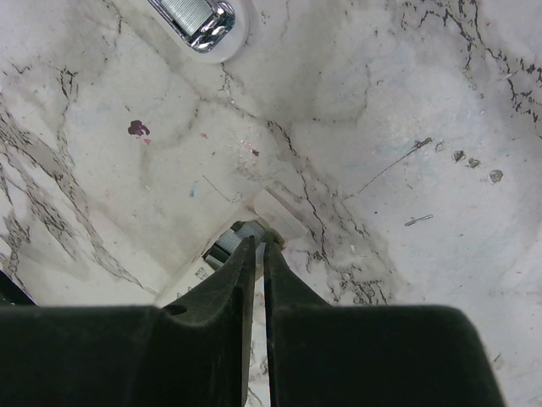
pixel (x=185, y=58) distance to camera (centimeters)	13.0
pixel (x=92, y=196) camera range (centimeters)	16.9
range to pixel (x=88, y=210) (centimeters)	17.3
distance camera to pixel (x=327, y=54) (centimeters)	12.3
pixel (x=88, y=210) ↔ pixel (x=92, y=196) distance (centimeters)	1.0
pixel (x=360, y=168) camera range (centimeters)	14.4
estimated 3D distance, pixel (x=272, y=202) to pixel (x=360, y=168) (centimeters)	4.3
